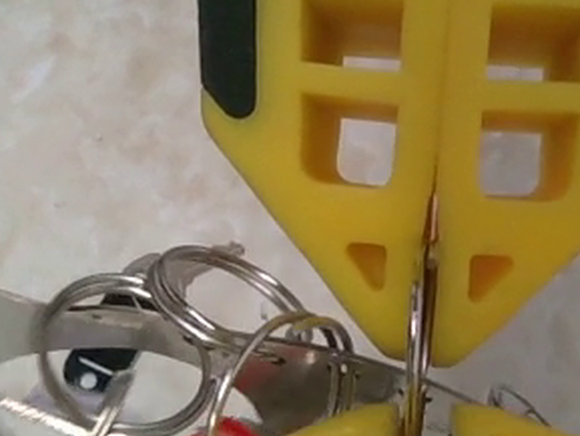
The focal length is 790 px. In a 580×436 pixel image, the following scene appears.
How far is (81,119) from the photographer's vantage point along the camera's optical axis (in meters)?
0.367

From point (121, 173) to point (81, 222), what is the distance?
0.094 ft

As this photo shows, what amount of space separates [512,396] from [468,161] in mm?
323

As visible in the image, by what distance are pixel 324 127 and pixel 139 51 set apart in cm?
32.0

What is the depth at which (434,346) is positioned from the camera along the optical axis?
0.296 ft

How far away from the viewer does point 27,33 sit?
37.6 centimetres

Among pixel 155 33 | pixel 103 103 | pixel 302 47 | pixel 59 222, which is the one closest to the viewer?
pixel 302 47

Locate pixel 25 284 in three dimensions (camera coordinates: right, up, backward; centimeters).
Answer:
(-10.1, -2.5, -33.0)

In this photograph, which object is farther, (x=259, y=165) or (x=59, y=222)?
(x=59, y=222)

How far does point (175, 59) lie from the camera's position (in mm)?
397

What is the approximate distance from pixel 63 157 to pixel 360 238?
0.290m

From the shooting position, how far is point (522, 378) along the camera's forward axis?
0.385 meters

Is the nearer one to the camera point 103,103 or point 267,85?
point 267,85

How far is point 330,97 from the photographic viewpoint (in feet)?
0.270

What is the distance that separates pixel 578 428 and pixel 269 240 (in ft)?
0.587

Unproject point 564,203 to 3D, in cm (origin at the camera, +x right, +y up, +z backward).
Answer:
(2.9, 0.1, -8.1)

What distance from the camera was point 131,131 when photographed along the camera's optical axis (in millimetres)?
372

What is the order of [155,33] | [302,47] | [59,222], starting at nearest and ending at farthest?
[302,47] → [59,222] → [155,33]

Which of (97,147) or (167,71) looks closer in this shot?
(97,147)

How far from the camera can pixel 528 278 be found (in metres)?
0.085

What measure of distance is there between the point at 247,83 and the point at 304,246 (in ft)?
0.062

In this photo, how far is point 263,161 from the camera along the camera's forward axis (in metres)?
0.086

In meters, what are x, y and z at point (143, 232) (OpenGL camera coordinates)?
(-0.061, -0.005, -0.354)
